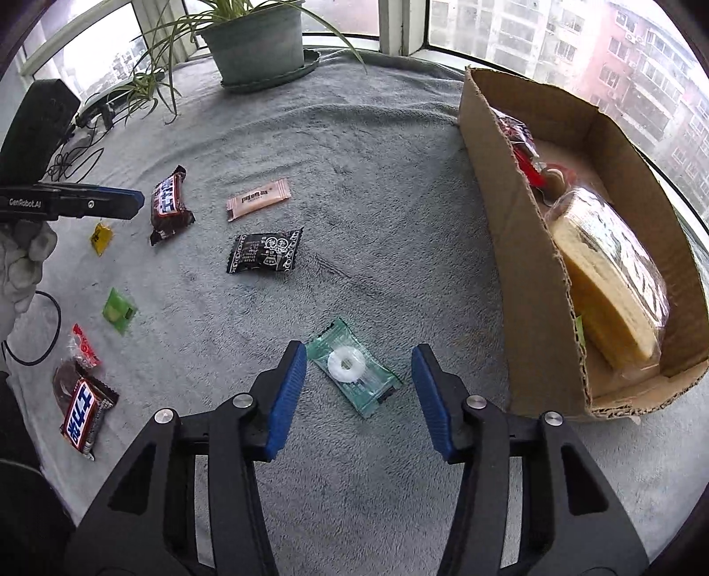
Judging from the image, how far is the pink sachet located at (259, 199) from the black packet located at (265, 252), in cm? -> Roughly 5.0 centimetres.
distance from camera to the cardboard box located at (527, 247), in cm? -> The camera is 10.2 centimetres from the cardboard box located at (527, 247).
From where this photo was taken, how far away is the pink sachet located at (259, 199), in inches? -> Depth: 6.9 inches.
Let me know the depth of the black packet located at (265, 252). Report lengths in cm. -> That's 15.0 centimetres.
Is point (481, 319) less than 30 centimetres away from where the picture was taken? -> yes
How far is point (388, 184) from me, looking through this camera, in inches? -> About 7.1 inches.
